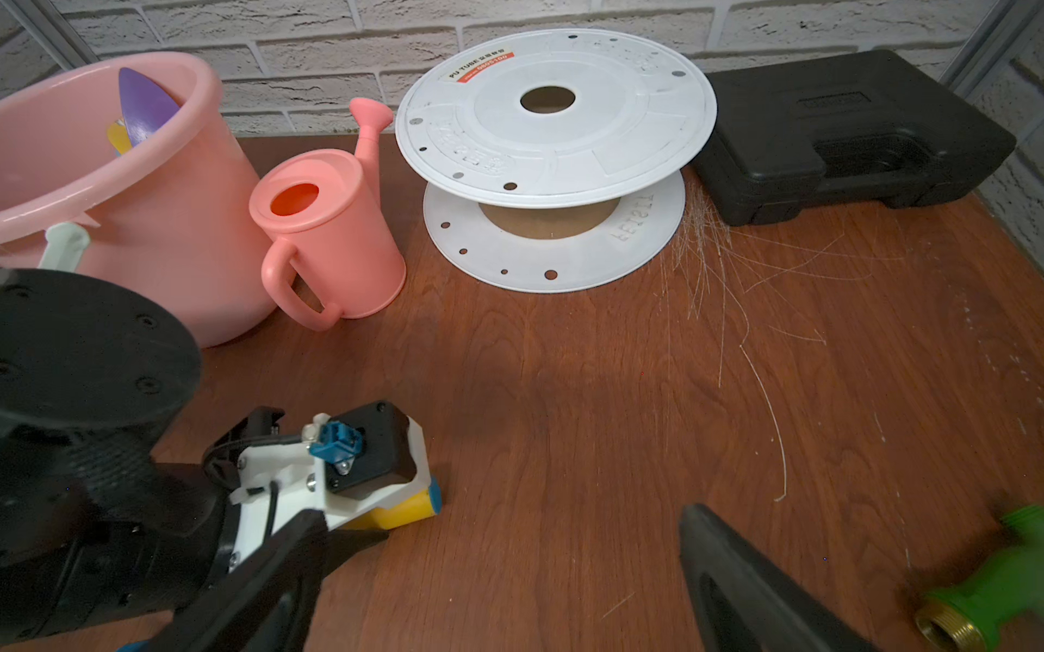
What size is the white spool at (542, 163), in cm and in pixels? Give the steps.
True size ≈ 32.1 cm
Endpoints: (425, 204), (716, 104)
Apparent size = √((716 - 425)² + (204 - 104)²) = 308 px
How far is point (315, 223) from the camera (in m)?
0.283
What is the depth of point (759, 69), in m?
0.413
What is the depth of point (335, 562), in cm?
22.2
